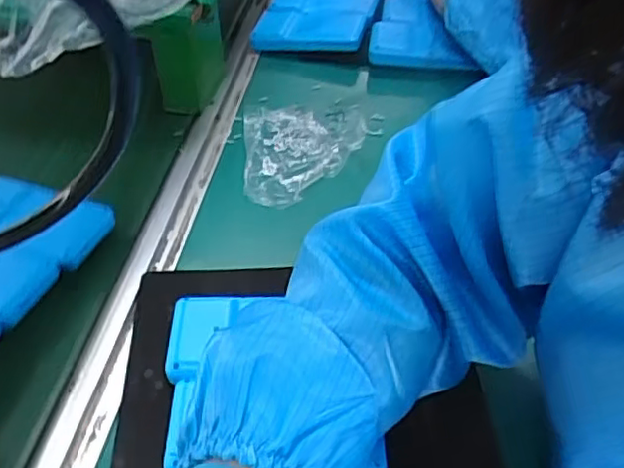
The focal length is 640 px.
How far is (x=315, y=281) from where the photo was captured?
1.114ft

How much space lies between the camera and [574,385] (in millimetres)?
312

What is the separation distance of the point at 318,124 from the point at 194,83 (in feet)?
0.51

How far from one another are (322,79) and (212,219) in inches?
10.08

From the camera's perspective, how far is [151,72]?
65.7 centimetres

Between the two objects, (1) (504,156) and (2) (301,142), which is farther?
(2) (301,142)

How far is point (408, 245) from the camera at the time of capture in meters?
0.33

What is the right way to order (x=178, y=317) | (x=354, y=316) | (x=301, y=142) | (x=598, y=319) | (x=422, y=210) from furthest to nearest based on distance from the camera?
(x=301, y=142)
(x=178, y=317)
(x=422, y=210)
(x=354, y=316)
(x=598, y=319)

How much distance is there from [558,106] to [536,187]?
37 millimetres

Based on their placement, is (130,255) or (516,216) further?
(130,255)

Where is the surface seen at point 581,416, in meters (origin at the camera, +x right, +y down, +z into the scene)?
(0.126, 0.086, 0.310)

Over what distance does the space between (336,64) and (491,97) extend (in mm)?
488

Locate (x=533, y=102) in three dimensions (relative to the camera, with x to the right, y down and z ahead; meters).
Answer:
(0.098, -0.058, 0.293)

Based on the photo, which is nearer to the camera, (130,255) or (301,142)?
(130,255)

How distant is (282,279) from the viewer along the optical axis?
53.5 cm

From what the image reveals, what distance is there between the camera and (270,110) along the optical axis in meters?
0.68

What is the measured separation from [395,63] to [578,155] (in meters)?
0.48

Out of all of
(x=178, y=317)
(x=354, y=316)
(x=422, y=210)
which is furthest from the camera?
(x=178, y=317)

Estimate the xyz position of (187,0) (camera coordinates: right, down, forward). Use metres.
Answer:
(-0.120, -0.224, 0.608)

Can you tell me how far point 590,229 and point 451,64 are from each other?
1.565 feet

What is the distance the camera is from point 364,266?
1.120 ft

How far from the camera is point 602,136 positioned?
11.30 inches

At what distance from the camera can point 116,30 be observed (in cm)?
58.1
